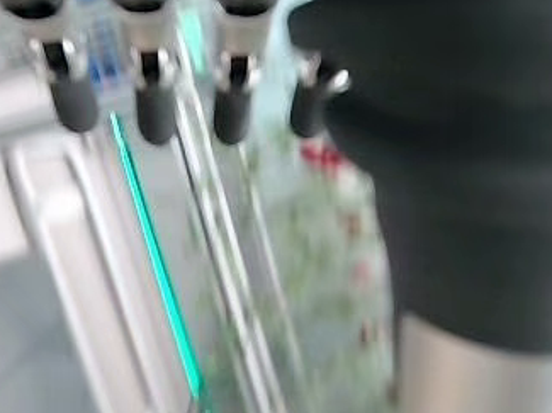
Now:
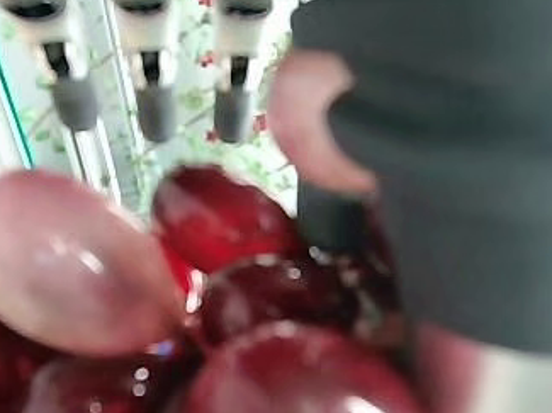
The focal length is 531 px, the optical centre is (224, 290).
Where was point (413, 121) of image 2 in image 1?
on the gripper
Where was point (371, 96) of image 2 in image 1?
on the gripper
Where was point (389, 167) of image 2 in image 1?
on the gripper
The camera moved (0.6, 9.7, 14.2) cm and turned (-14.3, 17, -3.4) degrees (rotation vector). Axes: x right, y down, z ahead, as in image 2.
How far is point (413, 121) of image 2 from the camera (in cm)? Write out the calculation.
Same point in image 1: it moves with the camera, so can't triangulate
Depth: about 5.8 cm
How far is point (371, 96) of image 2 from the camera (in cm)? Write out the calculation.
Same point in image 1: it moves with the camera, so can't triangulate
Depth: about 6.0 cm
